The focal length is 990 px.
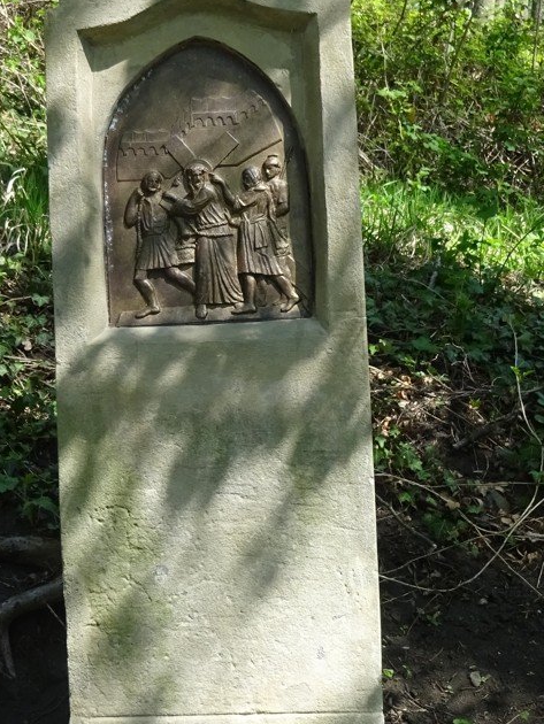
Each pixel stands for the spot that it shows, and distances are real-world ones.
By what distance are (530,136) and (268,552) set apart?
626 centimetres

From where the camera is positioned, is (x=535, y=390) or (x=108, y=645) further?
(x=535, y=390)

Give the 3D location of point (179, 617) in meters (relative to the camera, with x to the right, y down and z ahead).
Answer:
(-0.25, 0.70, 2.67)

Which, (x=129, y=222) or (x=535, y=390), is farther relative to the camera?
(x=535, y=390)

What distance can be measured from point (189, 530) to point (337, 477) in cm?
42

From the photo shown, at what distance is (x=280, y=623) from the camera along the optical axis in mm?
2679

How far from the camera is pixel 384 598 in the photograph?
3.81 meters

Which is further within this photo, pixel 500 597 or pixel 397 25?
pixel 397 25

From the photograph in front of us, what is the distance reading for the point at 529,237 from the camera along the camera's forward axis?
631cm

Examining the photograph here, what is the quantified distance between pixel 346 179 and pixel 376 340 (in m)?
2.32

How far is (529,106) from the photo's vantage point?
815cm

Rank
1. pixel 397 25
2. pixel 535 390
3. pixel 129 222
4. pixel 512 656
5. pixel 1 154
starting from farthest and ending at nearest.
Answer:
pixel 397 25, pixel 1 154, pixel 535 390, pixel 512 656, pixel 129 222

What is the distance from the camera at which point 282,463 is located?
266 cm

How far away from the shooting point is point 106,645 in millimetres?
2658

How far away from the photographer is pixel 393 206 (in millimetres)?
6197

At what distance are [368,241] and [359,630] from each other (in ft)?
11.1

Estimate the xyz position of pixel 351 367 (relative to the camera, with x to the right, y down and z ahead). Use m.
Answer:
(0.21, 0.02, 2.63)

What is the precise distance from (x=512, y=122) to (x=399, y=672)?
18.8 feet

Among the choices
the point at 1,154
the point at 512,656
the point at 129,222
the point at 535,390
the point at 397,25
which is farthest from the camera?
the point at 397,25

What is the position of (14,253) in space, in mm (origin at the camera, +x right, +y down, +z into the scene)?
(-1364, -573, 5158)

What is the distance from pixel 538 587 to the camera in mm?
3848

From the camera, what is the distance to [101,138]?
2615 millimetres

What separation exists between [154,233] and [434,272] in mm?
3029
